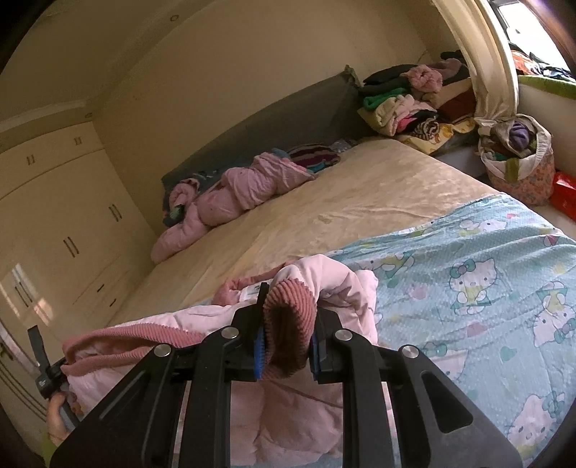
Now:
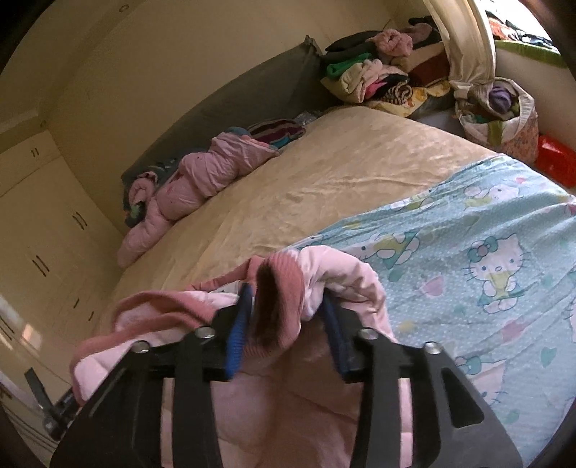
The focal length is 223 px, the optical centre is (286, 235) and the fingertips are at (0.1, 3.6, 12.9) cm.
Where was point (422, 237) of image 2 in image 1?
[417, 257]
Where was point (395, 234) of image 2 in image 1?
[396, 253]
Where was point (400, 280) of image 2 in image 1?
[396, 287]
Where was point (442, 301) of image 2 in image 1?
[424, 303]
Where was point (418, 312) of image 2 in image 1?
[404, 309]
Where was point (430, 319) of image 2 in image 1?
[412, 315]
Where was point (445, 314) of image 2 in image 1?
[424, 312]
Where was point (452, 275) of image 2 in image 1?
[435, 286]
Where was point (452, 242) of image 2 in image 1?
[439, 262]
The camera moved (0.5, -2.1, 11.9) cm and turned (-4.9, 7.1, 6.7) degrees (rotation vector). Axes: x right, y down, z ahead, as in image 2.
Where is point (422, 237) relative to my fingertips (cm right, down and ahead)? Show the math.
Same point in image 1: (417, 257)
Lens distortion: too large to triangulate
Depth by eye ≈ 28.3 cm
Right of the camera ≈ 20.0 cm
Down from the camera ≈ 0.2 cm
From the fingertips = (right, down, depth) − fingertips = (20.0, 0.2, 28.3) − (0.1, 3.6, 12.9) = (19.9, -3.4, 15.4) cm
If I closed now, would that point be between the fingertips? no
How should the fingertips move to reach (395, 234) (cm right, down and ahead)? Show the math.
Same point in image 1: (396, 253)
Lens distortion: too large to triangulate
Depth by eye ≈ 31.3 cm
Right of the camera ≈ 16.7 cm
Down from the camera ≈ -0.2 cm
From the fingertips = (right, down, depth) − fingertips = (16.7, -0.2, 31.3) − (0.1, 3.6, 12.9) = (16.6, -3.8, 18.4) cm
If I closed now, would that point be between the fingertips? no
